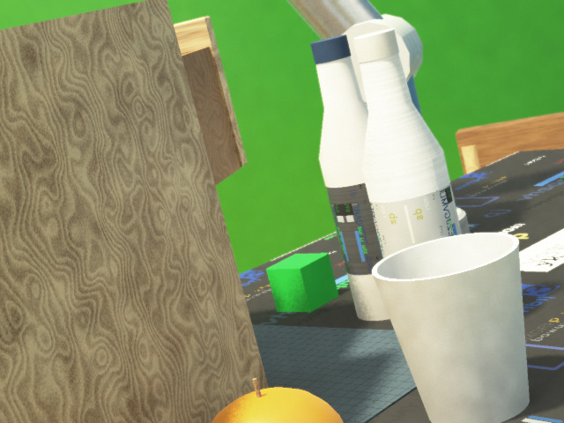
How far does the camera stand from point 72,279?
1.845 ft

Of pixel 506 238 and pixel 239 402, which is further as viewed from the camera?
pixel 506 238

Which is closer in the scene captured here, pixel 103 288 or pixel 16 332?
pixel 16 332

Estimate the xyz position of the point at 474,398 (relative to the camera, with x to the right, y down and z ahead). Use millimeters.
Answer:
(114, 111, 677)

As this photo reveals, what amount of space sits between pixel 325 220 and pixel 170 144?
3535 mm

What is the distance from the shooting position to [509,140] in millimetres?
1998

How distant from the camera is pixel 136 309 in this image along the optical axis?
0.62 metres

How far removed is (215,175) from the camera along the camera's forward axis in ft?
2.72

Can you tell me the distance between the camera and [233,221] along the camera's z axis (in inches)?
162.55

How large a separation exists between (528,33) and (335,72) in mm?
3610

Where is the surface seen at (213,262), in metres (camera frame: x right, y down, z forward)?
(-0.044, 0.032, 0.730)

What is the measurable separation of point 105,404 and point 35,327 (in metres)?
0.07

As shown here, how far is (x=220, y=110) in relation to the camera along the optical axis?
86.1cm

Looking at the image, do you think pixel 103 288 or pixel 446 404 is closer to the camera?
pixel 103 288

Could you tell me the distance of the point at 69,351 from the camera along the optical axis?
54.8 centimetres

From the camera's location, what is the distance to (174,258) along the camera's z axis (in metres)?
0.68

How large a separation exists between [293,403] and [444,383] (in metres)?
0.13
